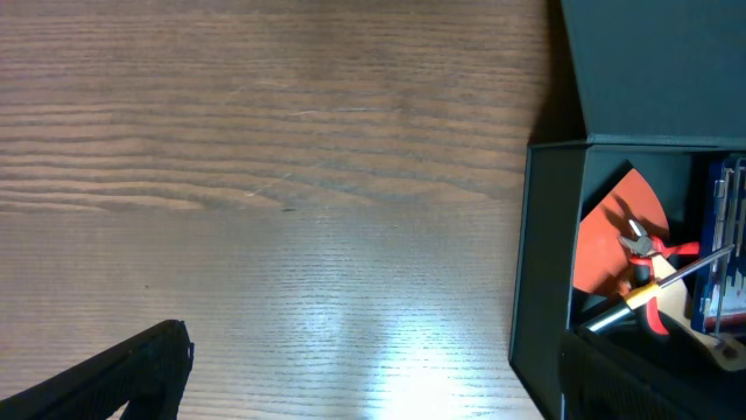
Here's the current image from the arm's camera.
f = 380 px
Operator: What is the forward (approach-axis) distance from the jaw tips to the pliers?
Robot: 15.7 cm
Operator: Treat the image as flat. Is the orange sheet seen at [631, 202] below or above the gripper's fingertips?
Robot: above
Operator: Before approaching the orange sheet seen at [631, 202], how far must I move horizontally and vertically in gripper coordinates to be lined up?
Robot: 19.2 cm to the right, 4.6 cm down
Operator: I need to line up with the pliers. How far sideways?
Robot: 19.1 cm to the right
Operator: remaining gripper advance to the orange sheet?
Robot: 18.5 cm
